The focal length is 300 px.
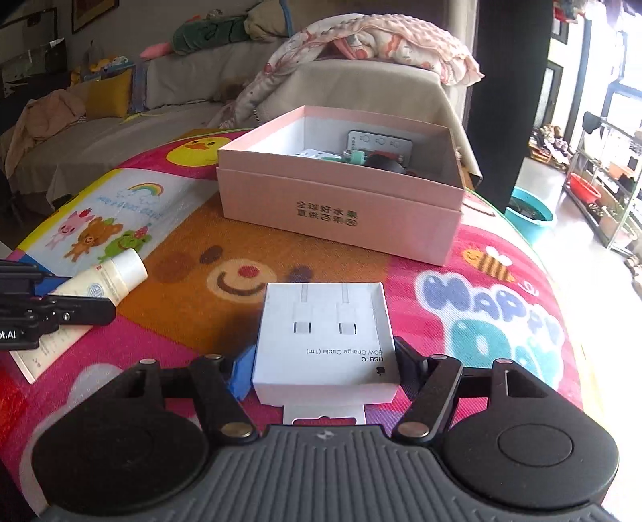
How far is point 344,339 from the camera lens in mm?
124

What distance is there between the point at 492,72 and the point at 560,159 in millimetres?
2510

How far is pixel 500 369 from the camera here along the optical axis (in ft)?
0.256

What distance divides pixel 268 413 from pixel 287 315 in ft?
0.155

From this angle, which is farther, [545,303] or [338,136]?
[338,136]

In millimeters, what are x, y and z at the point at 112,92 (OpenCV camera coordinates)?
(-1119, -942, 1067)

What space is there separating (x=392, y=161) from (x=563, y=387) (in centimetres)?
23.6

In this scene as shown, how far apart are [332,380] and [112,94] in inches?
69.91

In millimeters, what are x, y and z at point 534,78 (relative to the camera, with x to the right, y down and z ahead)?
(666, -613, 625)

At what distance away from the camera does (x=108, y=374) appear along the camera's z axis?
0.142m

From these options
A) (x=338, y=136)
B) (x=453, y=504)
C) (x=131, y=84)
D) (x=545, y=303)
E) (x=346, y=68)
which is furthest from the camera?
(x=131, y=84)

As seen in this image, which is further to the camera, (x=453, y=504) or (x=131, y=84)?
(x=131, y=84)

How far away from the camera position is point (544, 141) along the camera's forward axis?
228.6 cm

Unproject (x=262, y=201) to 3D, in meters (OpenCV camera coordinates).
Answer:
(-0.052, -0.057, 0.240)

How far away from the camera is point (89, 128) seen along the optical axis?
1.015 metres

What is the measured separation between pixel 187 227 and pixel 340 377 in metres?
0.215

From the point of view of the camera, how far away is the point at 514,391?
72 millimetres

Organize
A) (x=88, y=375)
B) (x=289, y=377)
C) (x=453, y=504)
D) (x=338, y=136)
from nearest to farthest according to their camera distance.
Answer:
1. (x=453, y=504)
2. (x=289, y=377)
3. (x=88, y=375)
4. (x=338, y=136)

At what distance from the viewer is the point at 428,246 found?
8.52 inches

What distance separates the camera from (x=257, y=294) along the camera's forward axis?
0.200 m

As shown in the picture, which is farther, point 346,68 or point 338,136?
point 346,68

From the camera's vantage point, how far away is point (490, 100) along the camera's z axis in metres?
0.720

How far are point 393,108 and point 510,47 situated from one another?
626 mm
